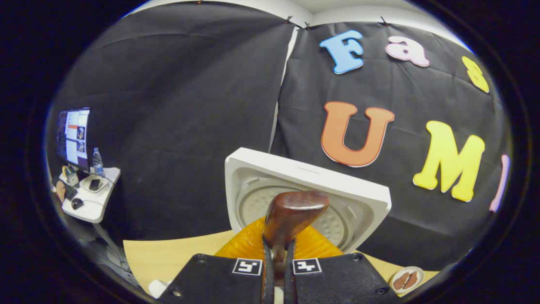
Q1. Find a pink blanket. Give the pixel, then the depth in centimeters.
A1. Pink blanket not found.

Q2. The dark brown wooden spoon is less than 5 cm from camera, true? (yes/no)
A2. No.

